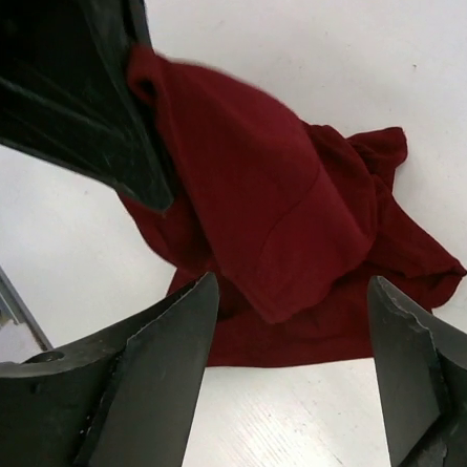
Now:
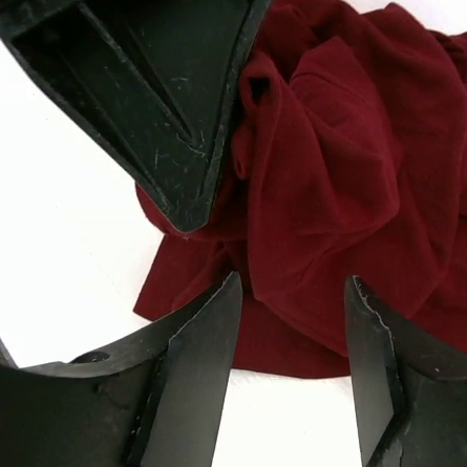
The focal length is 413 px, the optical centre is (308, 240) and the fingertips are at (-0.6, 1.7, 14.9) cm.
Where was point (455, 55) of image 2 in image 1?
[366, 156]
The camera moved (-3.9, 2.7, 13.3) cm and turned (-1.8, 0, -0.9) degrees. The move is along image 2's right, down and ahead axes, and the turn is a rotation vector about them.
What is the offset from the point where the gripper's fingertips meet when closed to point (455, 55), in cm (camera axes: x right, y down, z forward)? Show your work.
Same point in image 1: (366, 156)
Lens distortion: small
Without the rotation = (366, 156) rotated by (1.8, 0, 0.9) degrees = (368, 143)
Disparity in y = 143 − 55 = 88 px
Pixels from centre = 143 − 240 = -97 px
Depth = (focal length × move down − pixels from centre × move ahead) / disparity = (413 × 2.7 − (-97) × 13.3) / 88 = (1115.1 − (-1290.1)) / 88 = 2405.2 / 88 = 27.3 cm
Right of the camera ≈ 9.9 cm
Down from the camera ≈ -12.4 cm
Offset = (right, down, depth) − fingertips = (9.9, -12.4, 27.3) − (-0.6, 1.7, 14.9) = (10.5, -14.1, 12.4) cm
Would closing now pinch that exact spot? no
